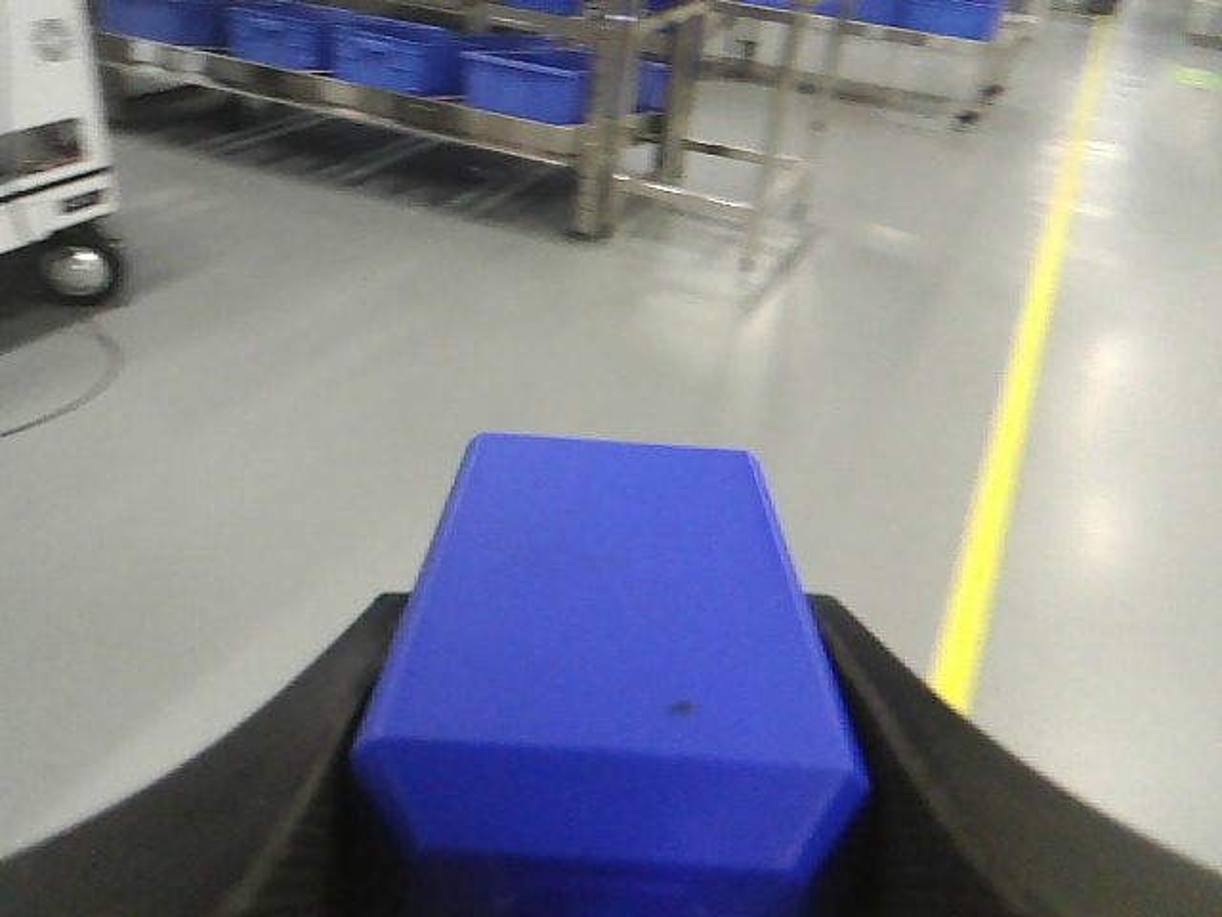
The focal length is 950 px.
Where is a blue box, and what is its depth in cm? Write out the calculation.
Location: (604, 730)
Edge pixels: (382, 675), (833, 675)
Size in the image = 833 - 382 = 451 px
Physical size ≈ 4.5 cm
Distance = focal length × physical size / size in the image = 950 × 4.5 / 451 = 9.5 cm
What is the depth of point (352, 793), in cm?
8.5
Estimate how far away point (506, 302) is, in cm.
254.2
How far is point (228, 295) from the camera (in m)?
2.450
